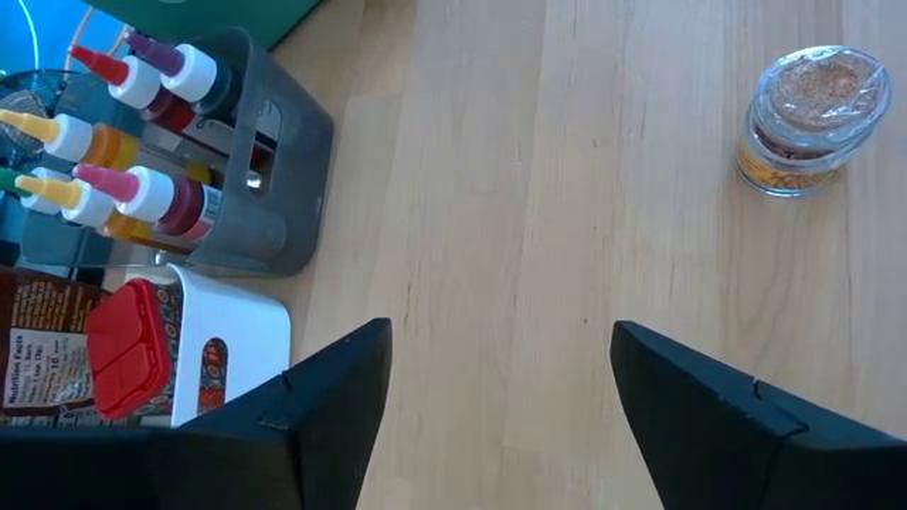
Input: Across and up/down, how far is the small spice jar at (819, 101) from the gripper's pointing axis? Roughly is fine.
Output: 11 cm right, 5 cm up
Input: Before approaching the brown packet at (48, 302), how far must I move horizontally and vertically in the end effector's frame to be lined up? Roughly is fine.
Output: 24 cm left, 5 cm down
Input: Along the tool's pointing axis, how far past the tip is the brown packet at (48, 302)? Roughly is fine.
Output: 13 cm
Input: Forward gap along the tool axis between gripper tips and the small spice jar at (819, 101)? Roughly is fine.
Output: 7 cm
